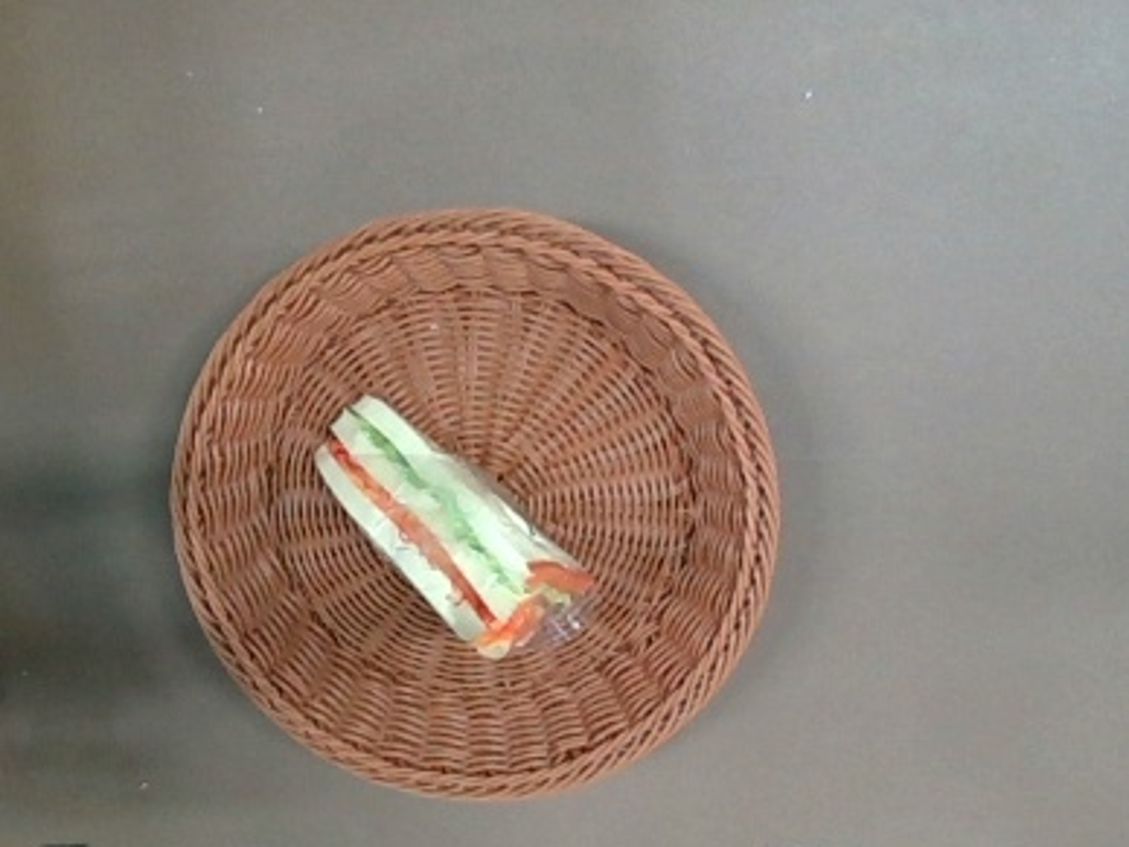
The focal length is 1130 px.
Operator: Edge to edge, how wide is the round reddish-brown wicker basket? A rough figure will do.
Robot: 11 inches
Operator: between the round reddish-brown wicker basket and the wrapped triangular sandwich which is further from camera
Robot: the round reddish-brown wicker basket
